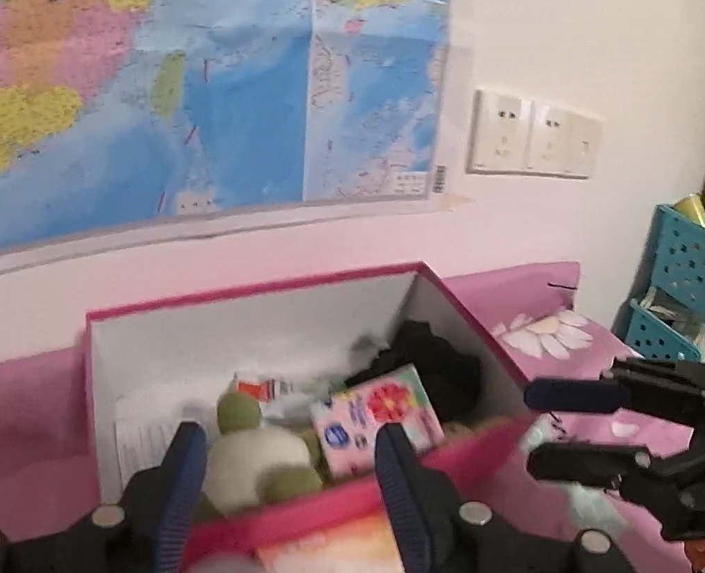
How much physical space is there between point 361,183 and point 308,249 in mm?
75

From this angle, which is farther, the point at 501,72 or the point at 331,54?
the point at 501,72

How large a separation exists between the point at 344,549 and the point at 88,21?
0.356m

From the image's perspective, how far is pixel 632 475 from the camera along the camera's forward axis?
118mm

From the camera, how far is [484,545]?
6.6cm

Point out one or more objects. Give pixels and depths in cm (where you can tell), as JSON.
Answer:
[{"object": "map", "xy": [28, 65], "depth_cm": 19.1}, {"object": "open pink box", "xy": [111, 392]}, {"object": "flowered tissue pack", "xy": [376, 420]}, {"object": "blue perforated basket", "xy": [683, 280]}]

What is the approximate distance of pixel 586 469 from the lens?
0.443 ft

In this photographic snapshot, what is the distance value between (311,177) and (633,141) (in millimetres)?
551

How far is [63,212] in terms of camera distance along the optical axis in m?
0.253

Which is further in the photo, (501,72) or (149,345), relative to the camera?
(501,72)

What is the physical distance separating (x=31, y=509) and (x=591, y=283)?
32.38 inches

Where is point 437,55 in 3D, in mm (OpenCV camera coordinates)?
(81, -205, 338)

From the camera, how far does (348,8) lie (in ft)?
0.925

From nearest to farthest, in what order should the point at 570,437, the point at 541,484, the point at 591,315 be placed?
the point at 541,484 < the point at 570,437 < the point at 591,315

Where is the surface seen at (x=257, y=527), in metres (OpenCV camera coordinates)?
(-0.042, 0.113, 0.176)

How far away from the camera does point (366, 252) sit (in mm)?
410

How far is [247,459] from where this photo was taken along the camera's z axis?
0.213 metres

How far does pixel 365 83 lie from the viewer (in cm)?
32.2
